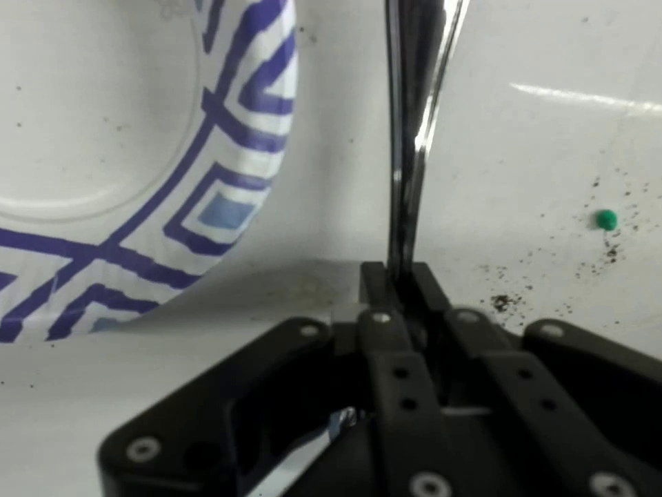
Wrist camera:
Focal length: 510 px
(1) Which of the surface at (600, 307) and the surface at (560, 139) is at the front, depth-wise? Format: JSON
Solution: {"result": "surface at (560, 139)"}
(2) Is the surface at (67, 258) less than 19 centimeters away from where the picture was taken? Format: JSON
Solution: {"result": true}
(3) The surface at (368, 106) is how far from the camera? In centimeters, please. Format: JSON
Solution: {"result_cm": 15.7}
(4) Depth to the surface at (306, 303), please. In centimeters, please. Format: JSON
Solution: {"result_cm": 18.7}
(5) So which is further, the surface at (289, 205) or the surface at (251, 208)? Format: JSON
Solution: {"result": "surface at (289, 205)"}
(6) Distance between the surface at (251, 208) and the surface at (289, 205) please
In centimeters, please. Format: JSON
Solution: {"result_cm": 4.2}
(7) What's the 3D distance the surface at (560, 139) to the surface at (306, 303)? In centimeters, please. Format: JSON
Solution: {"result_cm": 10.2}
